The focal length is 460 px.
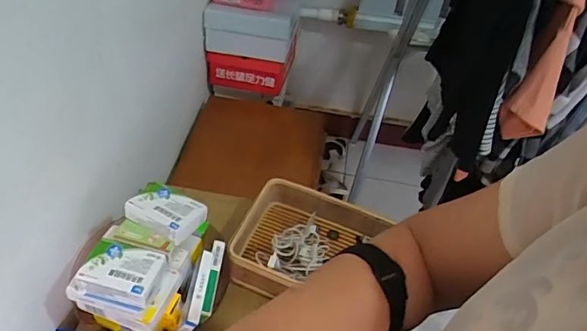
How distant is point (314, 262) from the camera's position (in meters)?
0.808

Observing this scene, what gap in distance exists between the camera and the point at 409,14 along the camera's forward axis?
1.398 metres

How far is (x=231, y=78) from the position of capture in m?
1.376

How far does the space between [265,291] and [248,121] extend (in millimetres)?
697

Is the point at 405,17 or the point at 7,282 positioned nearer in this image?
the point at 7,282

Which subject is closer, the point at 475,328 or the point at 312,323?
the point at 475,328

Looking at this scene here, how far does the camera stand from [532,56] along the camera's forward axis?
71.4 centimetres

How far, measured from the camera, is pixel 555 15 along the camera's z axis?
2.284ft

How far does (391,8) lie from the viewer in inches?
56.54

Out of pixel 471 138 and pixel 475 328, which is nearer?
pixel 475 328

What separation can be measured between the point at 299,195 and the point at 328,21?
79.3 centimetres

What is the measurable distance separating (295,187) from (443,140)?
0.350m

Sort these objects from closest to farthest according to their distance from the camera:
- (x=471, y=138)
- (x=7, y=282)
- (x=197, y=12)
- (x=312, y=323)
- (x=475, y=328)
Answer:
(x=475, y=328), (x=312, y=323), (x=7, y=282), (x=471, y=138), (x=197, y=12)

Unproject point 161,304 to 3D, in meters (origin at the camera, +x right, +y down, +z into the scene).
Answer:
(-0.194, 0.206, 0.678)

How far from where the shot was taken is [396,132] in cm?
184.8

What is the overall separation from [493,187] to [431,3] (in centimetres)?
121.5

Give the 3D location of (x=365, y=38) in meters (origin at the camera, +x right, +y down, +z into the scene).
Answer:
(0.241, -0.427, 1.544)

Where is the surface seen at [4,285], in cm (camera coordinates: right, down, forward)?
(-38.6, 16.1, 61.4)

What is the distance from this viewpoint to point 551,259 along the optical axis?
0.846 ft

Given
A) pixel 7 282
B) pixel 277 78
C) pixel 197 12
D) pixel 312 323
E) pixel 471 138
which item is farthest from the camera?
pixel 277 78

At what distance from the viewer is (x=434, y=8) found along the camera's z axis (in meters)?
1.447

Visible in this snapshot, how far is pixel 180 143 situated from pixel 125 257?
0.719 meters

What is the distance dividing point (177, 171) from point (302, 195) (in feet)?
1.906
